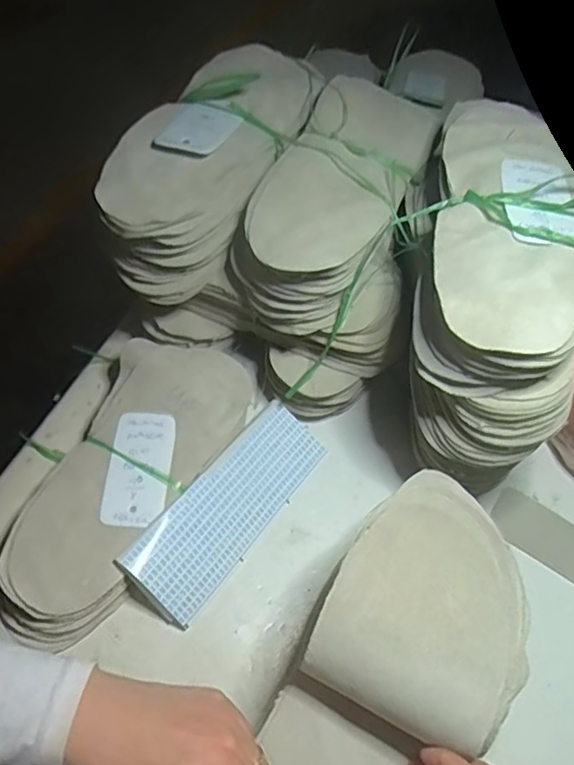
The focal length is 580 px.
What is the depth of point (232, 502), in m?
0.495
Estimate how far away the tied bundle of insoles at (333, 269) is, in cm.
55.0
